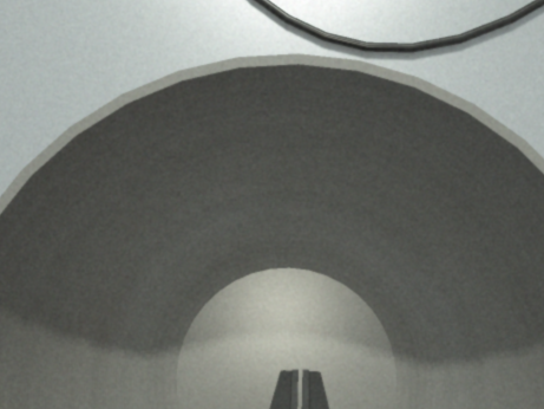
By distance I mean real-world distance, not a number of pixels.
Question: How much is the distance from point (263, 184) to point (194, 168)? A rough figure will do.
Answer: 1 in.

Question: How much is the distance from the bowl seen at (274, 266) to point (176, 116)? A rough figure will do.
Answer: 3 in.

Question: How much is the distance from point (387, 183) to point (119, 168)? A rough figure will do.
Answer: 3 in.

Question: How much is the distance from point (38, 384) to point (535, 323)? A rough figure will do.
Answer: 6 in.

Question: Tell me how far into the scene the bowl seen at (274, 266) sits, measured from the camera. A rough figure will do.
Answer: 9 in.

